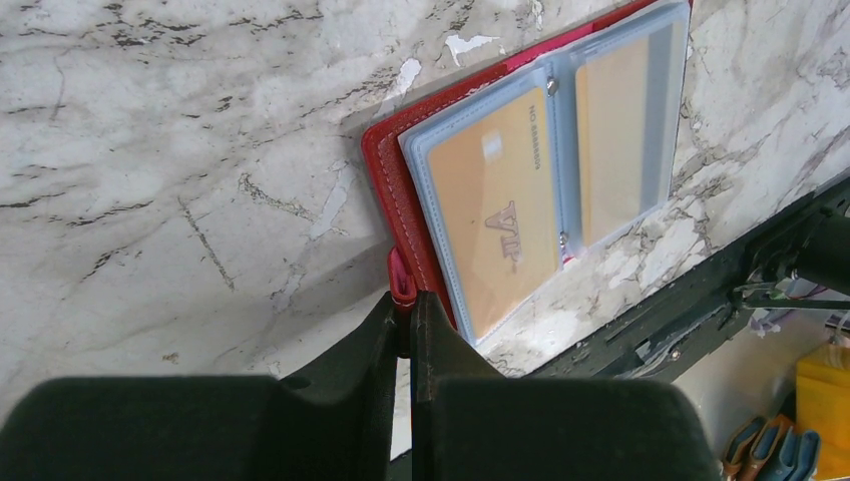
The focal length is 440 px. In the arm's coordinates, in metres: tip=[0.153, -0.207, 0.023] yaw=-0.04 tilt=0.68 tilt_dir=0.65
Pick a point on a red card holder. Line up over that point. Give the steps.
Red card holder: at (411, 263)
Spot straight below the gripper: (387, 280)
Error right in the image ≈ 0.001 m
Error up in the image ≈ 0.013 m
Image right, in the arm's axes = (cos(yaw), sin(yaw)) = (cos(-0.04), sin(-0.04)) = (0.999, -0.040)
Image up, in the arm's axes = (-sin(yaw), cos(yaw)) = (0.040, 0.999)
Move = error right · image right + error up · image up = 0.001 · (0.999, -0.040) + 0.013 · (0.040, 0.999) = (0.002, 0.013) m
Goal = tip + move = (0.153, -0.207) + (0.002, 0.013) = (0.155, -0.194) m
Length of the move = √(0.002² + 0.013²) = 0.013 m
Lined up before moving (within 0.02 m)? 0.013 < 0.02, so yes
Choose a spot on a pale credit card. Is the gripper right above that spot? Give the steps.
Pale credit card: at (491, 162)
Spot straight below the gripper: (387, 280)
Error right in the image ≈ 0.031 m
Error up in the image ≈ 0.043 m
Image right, in the arm's axes = (cos(yaw), sin(yaw)) = (cos(-0.04), sin(-0.04)) = (0.999, -0.040)
Image up, in the arm's axes = (-sin(yaw), cos(yaw)) = (0.040, 0.999)
Move = error right · image right + error up · image up = 0.031 · (0.999, -0.040) + 0.043 · (0.040, 0.999) = (0.033, 0.042) m
Goal = tip + move = (0.153, -0.207) + (0.033, 0.042) = (0.186, -0.165) m
Length of the move = √(0.033² + 0.042²) = 0.053 m
Lined up (within 0.02 m)? 0.053 ≥ 0.02, so no
